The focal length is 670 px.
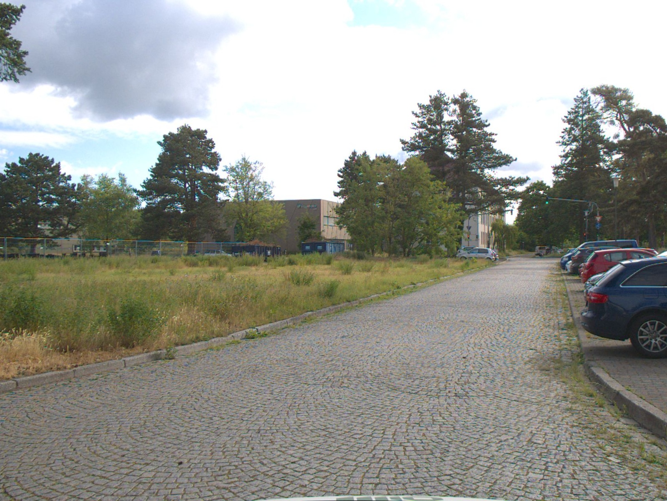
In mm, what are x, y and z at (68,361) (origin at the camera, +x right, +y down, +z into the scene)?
(-3559, 1416, 9166)

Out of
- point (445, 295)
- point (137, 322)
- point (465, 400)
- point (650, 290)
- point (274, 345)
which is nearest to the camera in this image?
point (465, 400)

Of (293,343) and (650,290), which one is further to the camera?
(293,343)

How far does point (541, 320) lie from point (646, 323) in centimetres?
500

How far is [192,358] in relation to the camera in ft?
33.5

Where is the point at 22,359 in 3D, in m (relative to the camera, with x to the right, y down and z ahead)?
(-3.99, 1.34, 8.79)

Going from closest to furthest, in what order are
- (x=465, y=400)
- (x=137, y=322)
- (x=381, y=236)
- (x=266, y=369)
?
(x=465, y=400)
(x=266, y=369)
(x=137, y=322)
(x=381, y=236)

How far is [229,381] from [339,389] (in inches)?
54.4

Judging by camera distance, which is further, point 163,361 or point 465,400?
point 163,361

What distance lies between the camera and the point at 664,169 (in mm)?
61953

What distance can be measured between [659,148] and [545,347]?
57.0 metres

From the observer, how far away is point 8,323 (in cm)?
1160

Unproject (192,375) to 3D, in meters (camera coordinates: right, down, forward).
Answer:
(-1.79, 1.51, 8.62)

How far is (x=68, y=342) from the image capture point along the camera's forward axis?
32.5 feet

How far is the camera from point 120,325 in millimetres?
10556

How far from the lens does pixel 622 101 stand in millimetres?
77559

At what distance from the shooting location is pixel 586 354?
10.4 m

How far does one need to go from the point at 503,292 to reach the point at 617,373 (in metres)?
14.7

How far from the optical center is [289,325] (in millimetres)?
14522

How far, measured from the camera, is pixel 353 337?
12.1m

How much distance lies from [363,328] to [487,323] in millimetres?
2641

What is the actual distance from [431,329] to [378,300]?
8507mm

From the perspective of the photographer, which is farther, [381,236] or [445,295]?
[381,236]
